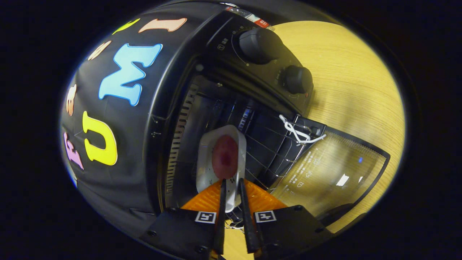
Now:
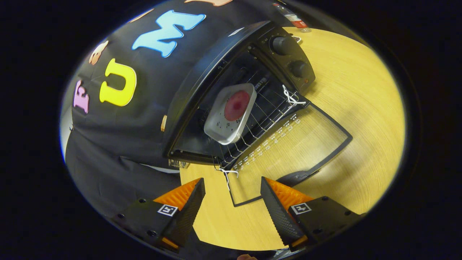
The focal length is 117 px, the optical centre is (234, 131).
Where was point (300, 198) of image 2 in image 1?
on the gripper
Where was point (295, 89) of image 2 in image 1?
[295, 113]
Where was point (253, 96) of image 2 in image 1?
[241, 142]
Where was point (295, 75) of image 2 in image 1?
[291, 92]
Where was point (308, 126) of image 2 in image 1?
[330, 157]
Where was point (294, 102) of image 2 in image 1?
[306, 137]
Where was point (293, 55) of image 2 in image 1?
[280, 58]
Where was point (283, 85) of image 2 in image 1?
[280, 115]
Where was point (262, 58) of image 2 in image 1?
[232, 80]
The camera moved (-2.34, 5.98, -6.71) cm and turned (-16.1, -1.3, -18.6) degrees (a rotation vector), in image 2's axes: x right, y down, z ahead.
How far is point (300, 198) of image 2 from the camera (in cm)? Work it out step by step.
Same point in image 1: it moves with the camera, so can't triangulate
Depth by eye ≈ 7.8 cm
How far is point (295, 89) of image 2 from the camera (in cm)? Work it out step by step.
Same point in image 1: (295, 113)
Lens distortion: too large to triangulate
Depth by eye ≈ 19.5 cm
